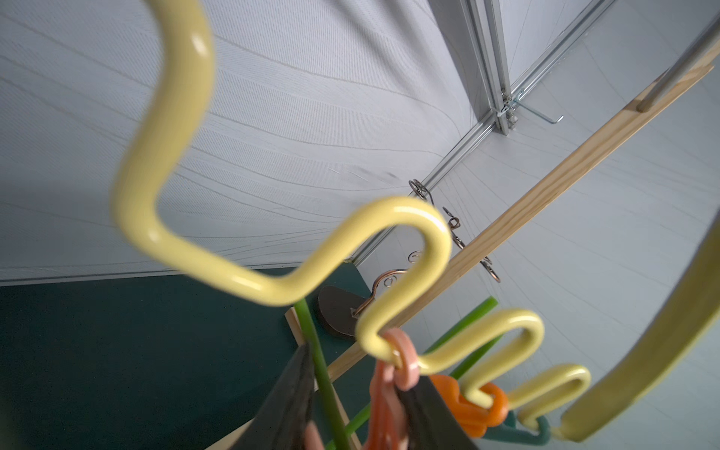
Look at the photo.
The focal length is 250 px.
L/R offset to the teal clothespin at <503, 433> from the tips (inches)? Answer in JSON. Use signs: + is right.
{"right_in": 2.2}
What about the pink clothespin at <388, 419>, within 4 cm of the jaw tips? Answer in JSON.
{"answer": true}
